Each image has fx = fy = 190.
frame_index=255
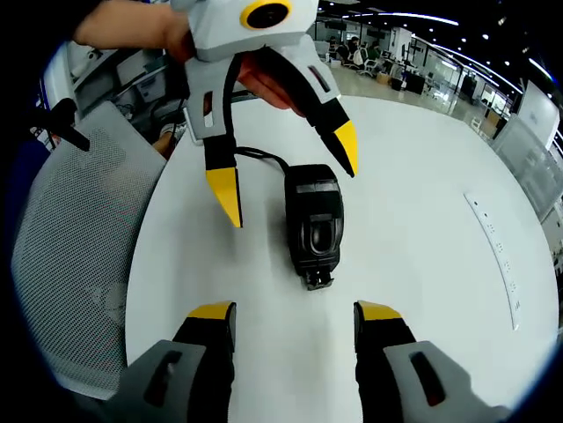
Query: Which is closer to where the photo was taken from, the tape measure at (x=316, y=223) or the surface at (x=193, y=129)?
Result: surface at (x=193, y=129)
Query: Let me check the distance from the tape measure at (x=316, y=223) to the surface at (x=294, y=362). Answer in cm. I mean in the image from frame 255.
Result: 12.6
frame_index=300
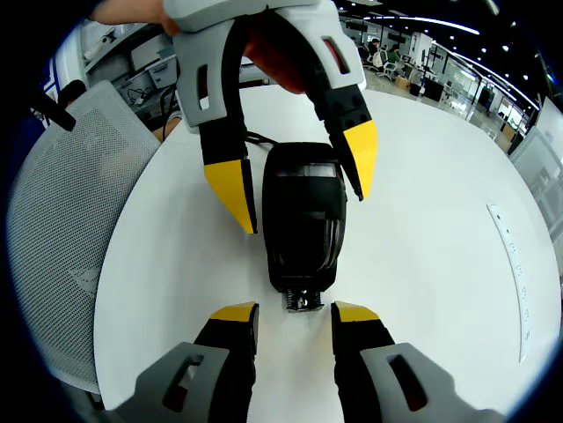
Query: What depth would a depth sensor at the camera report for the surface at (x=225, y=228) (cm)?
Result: 16.8
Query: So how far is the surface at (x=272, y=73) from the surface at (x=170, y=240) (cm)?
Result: 17.2
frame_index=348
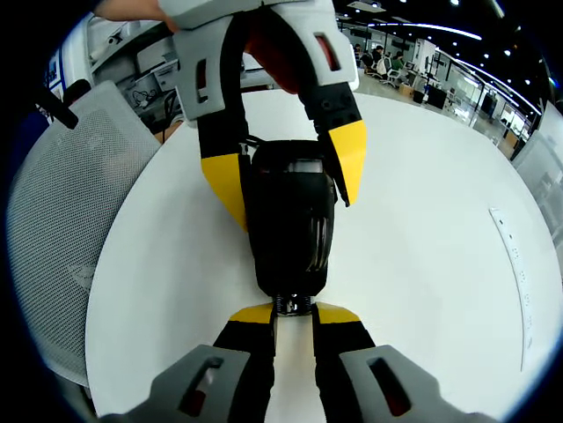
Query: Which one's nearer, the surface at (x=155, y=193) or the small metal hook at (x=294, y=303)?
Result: small metal hook at (x=294, y=303)
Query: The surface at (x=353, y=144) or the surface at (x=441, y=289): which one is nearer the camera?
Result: surface at (x=353, y=144)
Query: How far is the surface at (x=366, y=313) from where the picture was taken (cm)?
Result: 11.7
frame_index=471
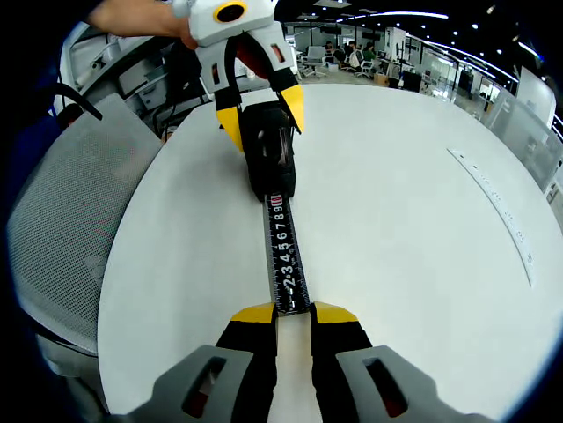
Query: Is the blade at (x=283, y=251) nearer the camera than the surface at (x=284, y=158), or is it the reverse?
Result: blade at (x=283, y=251)
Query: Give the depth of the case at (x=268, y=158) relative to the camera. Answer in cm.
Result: 16.0
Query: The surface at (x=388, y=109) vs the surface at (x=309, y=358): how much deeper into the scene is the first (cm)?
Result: 24.4
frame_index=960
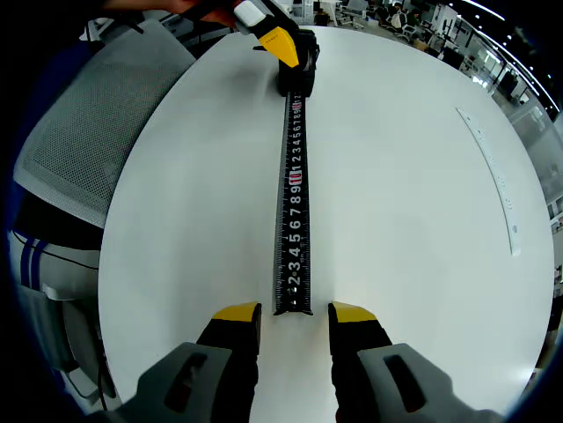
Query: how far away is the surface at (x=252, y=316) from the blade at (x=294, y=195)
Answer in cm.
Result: 9.2
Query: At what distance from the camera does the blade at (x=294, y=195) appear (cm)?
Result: 14.3
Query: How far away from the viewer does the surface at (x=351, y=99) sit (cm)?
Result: 20.0
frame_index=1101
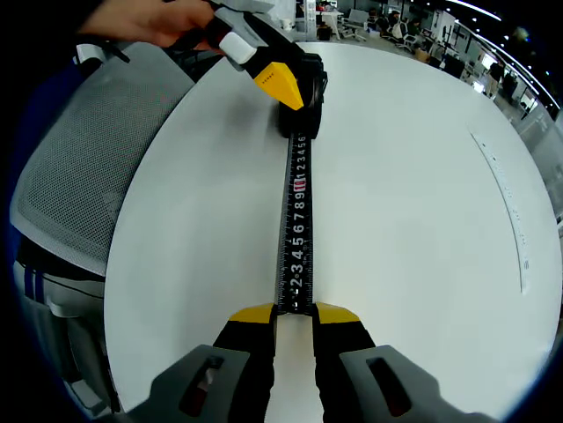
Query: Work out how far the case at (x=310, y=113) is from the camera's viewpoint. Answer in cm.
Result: 16.2
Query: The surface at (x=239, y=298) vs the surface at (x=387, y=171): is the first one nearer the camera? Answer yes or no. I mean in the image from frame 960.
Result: yes
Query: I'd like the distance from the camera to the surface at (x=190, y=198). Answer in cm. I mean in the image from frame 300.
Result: 19.2
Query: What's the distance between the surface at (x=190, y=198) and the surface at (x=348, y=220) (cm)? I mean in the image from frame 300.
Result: 17.2
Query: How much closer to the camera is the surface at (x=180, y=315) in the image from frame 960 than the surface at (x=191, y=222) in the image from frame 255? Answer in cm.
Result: 9.8
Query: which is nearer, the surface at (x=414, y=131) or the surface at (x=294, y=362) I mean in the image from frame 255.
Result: surface at (x=294, y=362)
